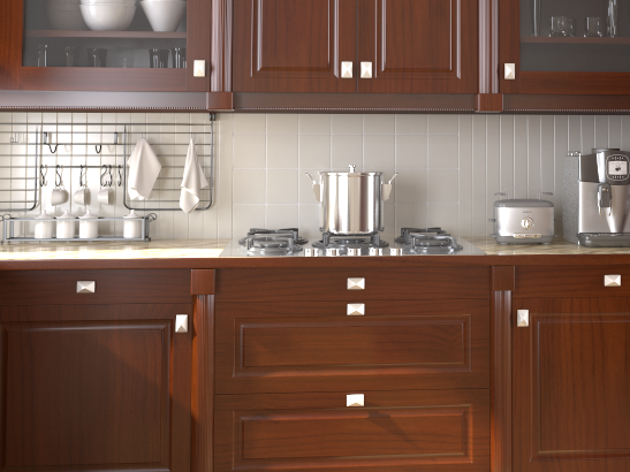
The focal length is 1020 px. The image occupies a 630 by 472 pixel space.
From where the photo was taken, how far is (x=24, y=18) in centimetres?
318

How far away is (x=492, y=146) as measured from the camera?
368 centimetres

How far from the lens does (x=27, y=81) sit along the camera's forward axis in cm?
319

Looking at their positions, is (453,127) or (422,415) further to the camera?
(453,127)

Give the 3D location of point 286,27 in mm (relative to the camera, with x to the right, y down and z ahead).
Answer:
(-94, -657, 3182)

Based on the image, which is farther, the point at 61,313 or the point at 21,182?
the point at 21,182

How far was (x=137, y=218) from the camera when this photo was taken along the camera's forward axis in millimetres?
3570

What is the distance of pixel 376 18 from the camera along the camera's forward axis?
10.4ft

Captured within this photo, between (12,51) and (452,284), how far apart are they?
153cm

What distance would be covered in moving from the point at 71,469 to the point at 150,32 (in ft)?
4.32

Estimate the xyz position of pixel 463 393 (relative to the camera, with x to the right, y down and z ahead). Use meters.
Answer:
(0.46, 0.48, 3.17)

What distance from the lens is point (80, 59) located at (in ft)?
10.5

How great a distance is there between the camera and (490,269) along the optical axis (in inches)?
123

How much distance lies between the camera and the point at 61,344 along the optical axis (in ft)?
10.3

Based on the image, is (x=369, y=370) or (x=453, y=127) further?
(x=453, y=127)

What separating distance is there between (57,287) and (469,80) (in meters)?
1.40

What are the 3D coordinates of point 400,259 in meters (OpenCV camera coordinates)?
(0.26, 0.07, 3.09)

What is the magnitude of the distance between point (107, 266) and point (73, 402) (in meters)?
0.41

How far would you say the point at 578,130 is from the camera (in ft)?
12.1

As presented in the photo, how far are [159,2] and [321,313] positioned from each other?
109cm

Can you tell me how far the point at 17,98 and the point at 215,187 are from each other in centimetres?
78
